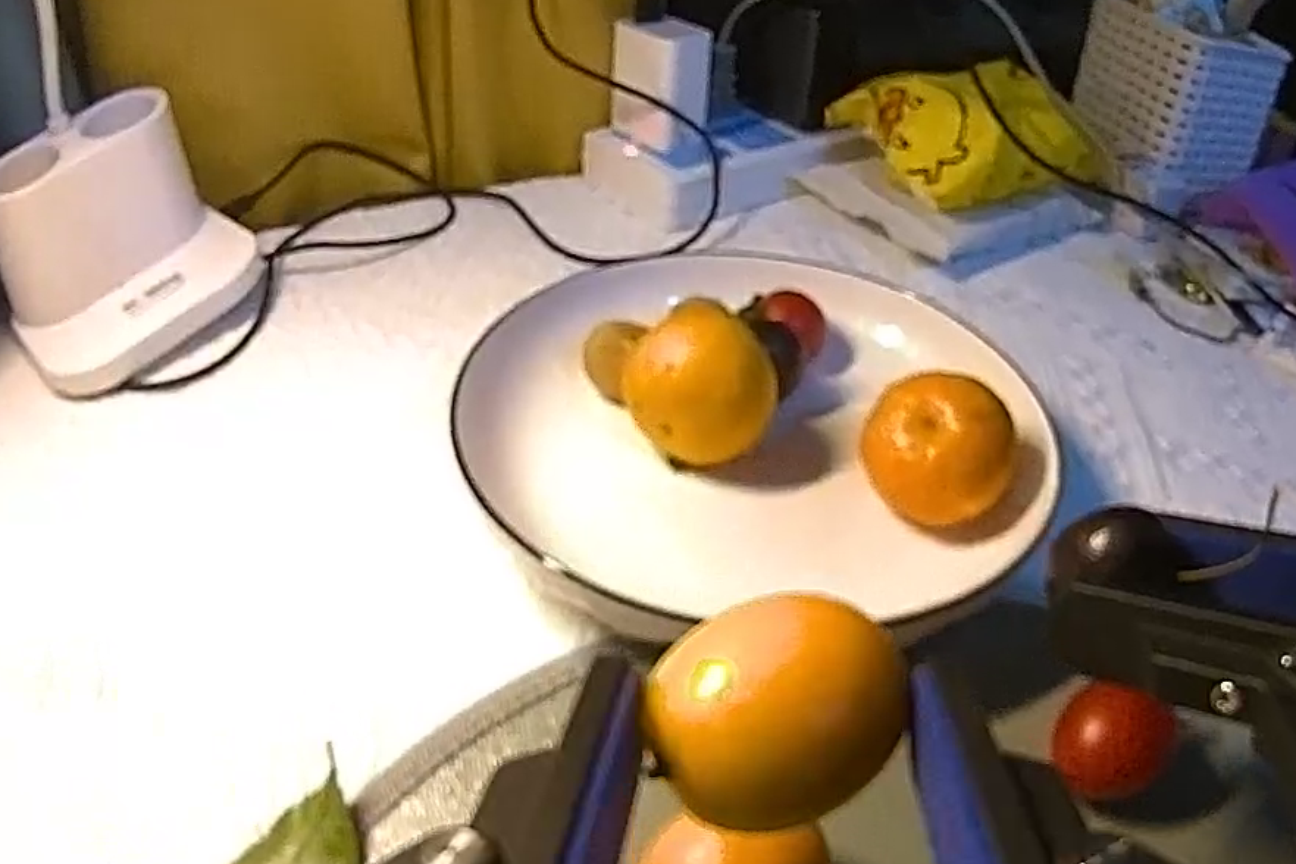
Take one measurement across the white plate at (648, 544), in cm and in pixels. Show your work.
True size ≈ 17.4 cm
Edges: (456, 450), (1058, 442)
Apparent size = √((1058 − 456)² + (450 − 442)²) = 602 px
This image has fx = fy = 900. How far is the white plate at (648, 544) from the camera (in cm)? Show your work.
Depth = focal length × true size / apparent size = 900 × 17.4 / 602 = 26.0 cm
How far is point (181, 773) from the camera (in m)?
0.171
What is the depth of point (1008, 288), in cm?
39.4
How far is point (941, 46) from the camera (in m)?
0.443
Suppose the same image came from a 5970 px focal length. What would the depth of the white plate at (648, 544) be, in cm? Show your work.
Depth = focal length × true size / apparent size = 5970 × 17.4 / 602 = 172.6 cm
